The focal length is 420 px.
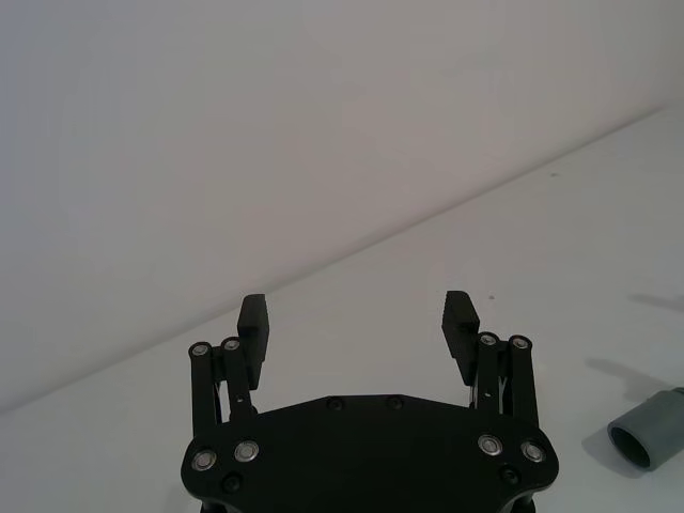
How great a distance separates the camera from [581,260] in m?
0.366

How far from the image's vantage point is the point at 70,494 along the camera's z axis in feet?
0.778

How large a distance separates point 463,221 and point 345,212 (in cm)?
13.0

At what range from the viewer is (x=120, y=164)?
29.8cm

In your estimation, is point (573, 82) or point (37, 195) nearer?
point (37, 195)

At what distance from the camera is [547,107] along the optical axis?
482 mm

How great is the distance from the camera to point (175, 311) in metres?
0.364

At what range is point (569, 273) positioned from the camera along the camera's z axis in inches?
13.93

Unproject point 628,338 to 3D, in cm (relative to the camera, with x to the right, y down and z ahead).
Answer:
(19.8, 5.5, 28.6)

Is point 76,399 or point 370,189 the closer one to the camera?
point 76,399

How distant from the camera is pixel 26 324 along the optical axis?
310 millimetres

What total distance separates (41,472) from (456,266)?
33.5cm

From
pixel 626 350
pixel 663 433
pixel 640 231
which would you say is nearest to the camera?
pixel 663 433

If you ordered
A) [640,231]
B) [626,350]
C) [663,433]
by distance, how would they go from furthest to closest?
[640,231]
[626,350]
[663,433]

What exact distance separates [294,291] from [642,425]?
0.849 feet

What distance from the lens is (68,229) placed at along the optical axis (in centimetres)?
29.8

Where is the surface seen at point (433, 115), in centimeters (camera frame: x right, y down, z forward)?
(9.1, -14.0, 41.4)

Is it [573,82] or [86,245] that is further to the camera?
[573,82]

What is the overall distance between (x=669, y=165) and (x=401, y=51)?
0.349m

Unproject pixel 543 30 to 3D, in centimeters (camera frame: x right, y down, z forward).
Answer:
(21.1, -23.8, 43.5)

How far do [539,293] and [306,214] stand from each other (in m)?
0.209

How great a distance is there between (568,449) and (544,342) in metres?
0.083

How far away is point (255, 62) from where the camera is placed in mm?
316
